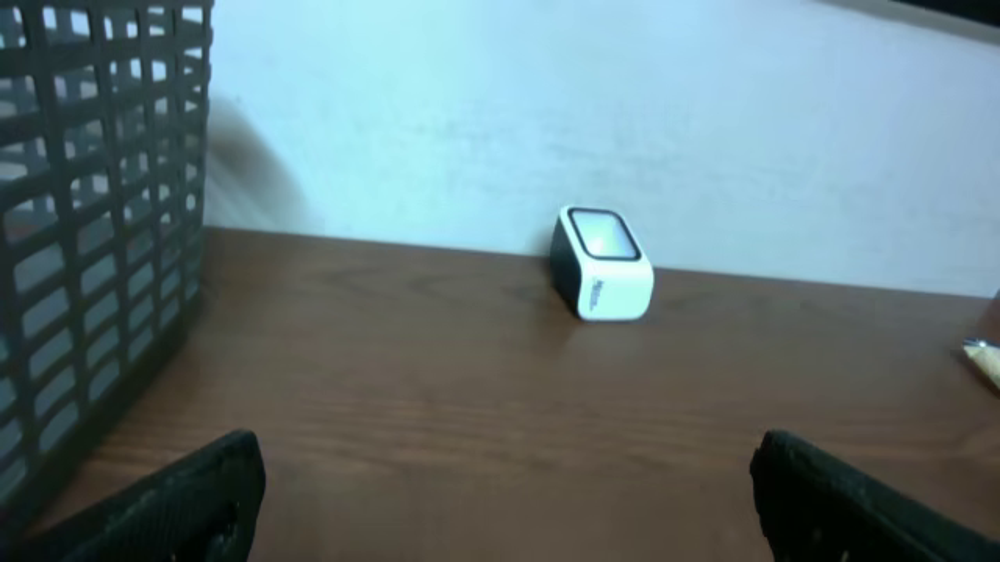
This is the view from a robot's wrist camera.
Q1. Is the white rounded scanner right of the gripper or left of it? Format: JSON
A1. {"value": "right"}

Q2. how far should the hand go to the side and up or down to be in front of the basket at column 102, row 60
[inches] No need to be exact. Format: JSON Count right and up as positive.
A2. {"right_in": -7, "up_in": 2}

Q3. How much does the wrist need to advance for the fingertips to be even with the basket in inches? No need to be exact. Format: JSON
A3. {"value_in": 7}

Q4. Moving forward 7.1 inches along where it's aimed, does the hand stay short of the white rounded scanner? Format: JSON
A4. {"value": true}

